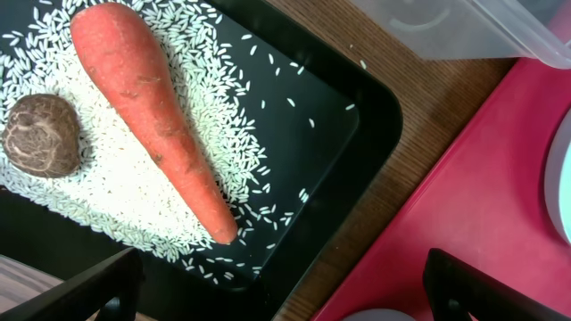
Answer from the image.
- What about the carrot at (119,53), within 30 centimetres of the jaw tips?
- yes
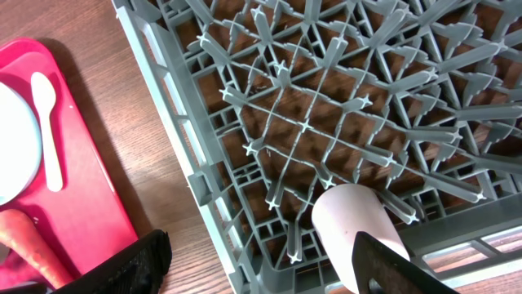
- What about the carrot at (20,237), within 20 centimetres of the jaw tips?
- no
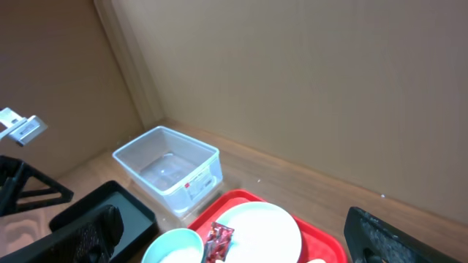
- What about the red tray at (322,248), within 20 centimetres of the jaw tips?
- no
